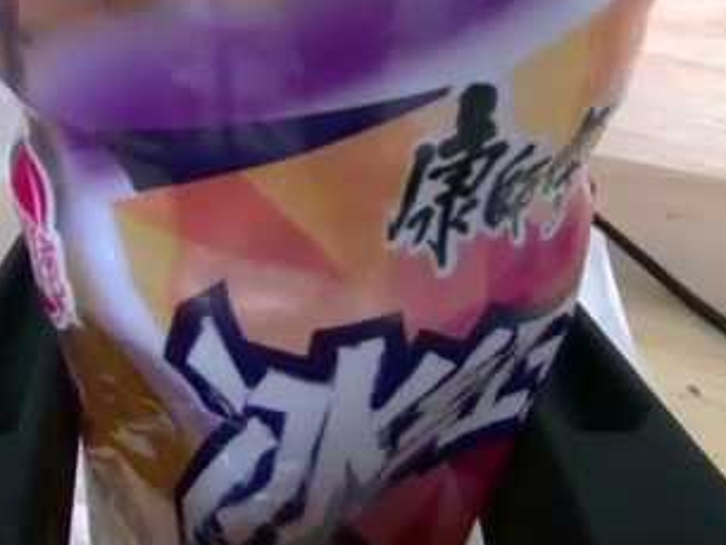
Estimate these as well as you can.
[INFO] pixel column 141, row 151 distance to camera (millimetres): 60
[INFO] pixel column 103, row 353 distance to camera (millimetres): 76
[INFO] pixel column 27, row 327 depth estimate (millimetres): 90
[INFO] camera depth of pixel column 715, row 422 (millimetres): 269
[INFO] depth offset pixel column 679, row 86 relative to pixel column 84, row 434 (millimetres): 309
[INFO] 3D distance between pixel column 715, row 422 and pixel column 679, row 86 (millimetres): 191
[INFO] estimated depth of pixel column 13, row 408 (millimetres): 82
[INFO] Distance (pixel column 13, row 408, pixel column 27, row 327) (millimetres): 12
